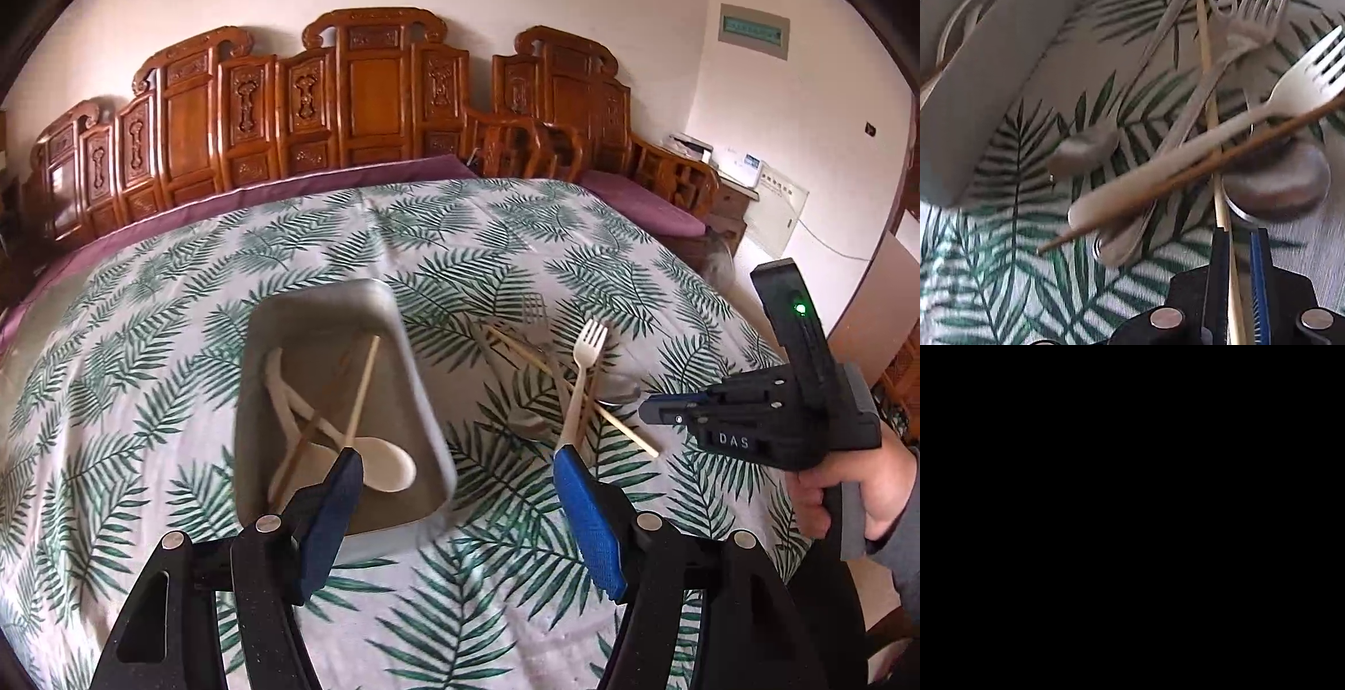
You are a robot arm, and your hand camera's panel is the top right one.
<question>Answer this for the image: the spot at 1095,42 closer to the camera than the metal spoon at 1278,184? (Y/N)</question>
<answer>N</answer>
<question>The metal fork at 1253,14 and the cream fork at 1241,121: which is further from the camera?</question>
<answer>the metal fork</answer>
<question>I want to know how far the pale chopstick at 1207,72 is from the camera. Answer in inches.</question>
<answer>approx. 7.5 in</answer>
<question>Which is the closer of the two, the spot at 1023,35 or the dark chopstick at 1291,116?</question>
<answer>the dark chopstick at 1291,116</answer>
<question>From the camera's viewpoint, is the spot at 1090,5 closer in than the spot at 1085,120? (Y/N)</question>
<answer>N</answer>
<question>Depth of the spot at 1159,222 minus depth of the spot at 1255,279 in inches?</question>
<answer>approx. 2.9 in</answer>
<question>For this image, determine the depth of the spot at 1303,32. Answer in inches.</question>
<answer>approx. 7.3 in</answer>
